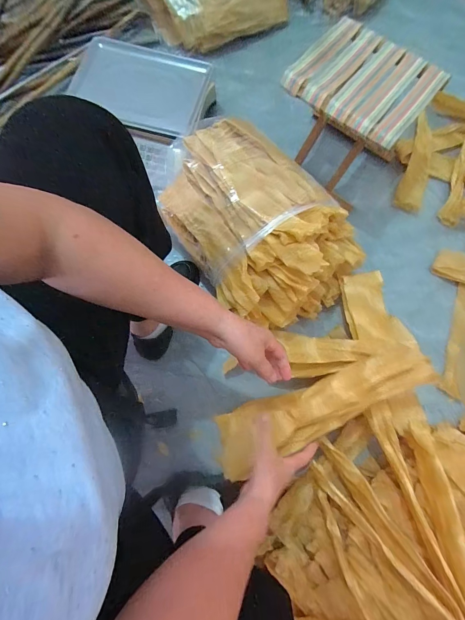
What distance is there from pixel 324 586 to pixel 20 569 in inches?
22.76

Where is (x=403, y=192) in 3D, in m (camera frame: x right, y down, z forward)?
(0.460, -0.314, 0.786)

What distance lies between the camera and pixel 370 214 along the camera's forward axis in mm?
801

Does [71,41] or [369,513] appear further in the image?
[71,41]

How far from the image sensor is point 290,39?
37.43 inches

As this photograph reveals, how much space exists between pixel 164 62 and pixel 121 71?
5.47 inches

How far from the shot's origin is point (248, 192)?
1.890 ft

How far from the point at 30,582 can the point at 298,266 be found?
0.483m

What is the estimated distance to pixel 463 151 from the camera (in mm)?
814

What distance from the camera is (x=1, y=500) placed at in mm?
166

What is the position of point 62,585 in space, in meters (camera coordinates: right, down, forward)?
(-0.096, 0.156, 0.166)

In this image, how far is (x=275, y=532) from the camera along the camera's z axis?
580 mm

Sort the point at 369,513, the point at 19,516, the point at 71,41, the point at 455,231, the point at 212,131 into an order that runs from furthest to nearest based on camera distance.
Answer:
the point at 71,41, the point at 455,231, the point at 212,131, the point at 369,513, the point at 19,516

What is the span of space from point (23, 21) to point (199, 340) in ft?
3.700

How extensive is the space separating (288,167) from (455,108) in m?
0.669

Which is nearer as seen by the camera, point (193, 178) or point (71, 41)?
point (193, 178)

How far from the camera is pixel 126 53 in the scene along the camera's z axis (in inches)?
30.61

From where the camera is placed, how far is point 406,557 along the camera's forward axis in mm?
451

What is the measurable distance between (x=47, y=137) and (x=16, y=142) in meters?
0.089

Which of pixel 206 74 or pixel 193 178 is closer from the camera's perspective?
pixel 193 178

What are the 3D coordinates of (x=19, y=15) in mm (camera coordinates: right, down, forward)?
(-633, -873, 868)

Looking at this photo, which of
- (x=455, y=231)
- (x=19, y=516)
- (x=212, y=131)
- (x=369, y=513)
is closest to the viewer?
(x=19, y=516)

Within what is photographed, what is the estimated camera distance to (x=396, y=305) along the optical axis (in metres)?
0.780
